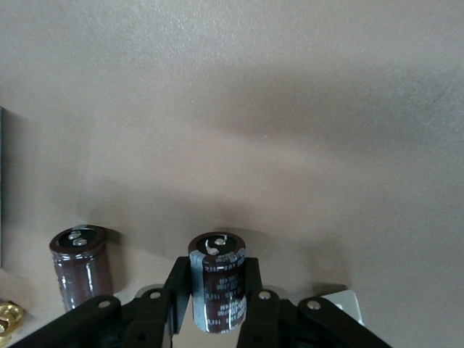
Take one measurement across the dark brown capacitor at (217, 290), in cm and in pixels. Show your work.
True size: about 5.2 cm
Opposite edges: (216, 232), (218, 333)
Size in pixels = sqrt((218 - 216)^2 + (333 - 232)^2) = 101 px
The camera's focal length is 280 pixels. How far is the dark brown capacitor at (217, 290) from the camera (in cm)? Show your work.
Depth = focal length * true size / size in pixels = 280 * 5.2 / 101 = 14.4 cm
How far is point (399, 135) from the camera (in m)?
0.137
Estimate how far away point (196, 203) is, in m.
0.166
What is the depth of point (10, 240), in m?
0.198
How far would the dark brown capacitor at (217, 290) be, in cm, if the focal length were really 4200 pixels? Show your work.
Depth = focal length * true size / size in pixels = 4200 * 5.2 / 101 = 216.2 cm
